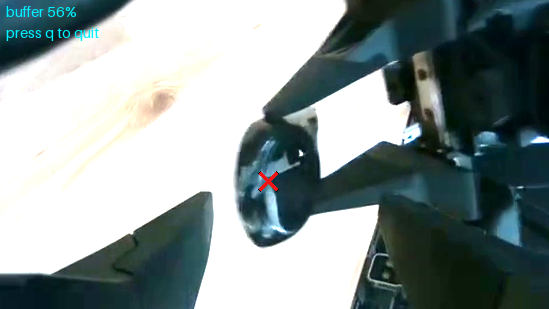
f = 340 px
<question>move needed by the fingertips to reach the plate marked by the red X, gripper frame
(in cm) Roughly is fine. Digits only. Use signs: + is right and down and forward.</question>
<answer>[-1, +0, +1]</answer>
